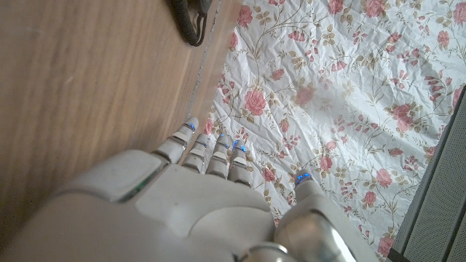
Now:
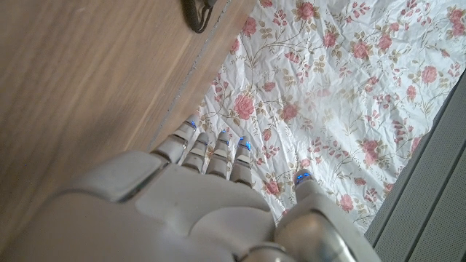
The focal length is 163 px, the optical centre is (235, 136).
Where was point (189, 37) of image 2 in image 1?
[189, 53]
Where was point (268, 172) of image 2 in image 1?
[292, 163]
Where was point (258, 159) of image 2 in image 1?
[280, 152]
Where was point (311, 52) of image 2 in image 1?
[317, 25]
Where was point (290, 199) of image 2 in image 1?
[321, 186]
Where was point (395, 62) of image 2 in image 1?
[418, 9]
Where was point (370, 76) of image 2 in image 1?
[390, 33]
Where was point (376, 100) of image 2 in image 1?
[401, 58]
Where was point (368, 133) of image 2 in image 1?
[397, 98]
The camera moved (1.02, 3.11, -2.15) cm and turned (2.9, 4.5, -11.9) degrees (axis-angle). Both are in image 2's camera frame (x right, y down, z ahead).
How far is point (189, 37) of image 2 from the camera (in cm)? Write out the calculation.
In image 1: (189, 53)
Lens distortion: small, but non-square pixels can throw off triangulation
Depth by eye ≈ 24.6 cm
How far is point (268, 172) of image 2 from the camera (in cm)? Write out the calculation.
In image 1: (292, 163)
Lens distortion: small
Without the rotation = (292, 163) rotated by (-2.9, -4.5, 11.9) degrees = (271, 181)
Shift in y = 181 − 172 = 9 px, too small to triangulate
Depth by eye ≈ 61.4 cm
